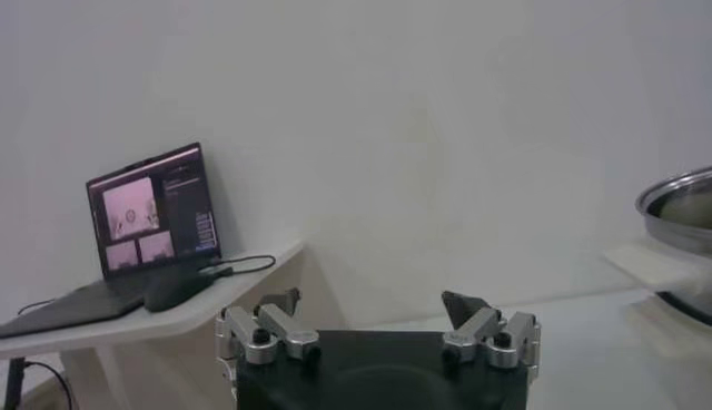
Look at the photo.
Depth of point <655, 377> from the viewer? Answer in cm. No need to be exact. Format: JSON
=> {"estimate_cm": 42}
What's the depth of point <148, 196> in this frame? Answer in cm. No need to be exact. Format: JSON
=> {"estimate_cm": 84}
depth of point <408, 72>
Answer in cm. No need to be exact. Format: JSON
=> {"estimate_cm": 66}
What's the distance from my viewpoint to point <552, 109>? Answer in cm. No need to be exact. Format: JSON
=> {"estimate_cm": 60}
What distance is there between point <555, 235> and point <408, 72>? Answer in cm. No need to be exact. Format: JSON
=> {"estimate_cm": 38}
